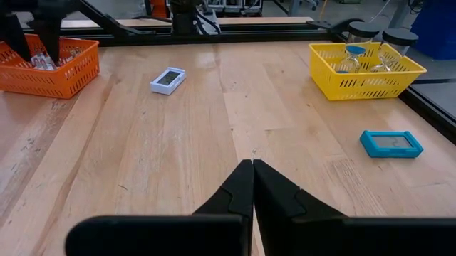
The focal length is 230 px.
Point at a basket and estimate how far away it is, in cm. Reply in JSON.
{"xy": [365, 84], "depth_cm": 36.1}
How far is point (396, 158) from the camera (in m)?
0.29
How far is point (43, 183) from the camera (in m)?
0.25
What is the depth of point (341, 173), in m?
0.28
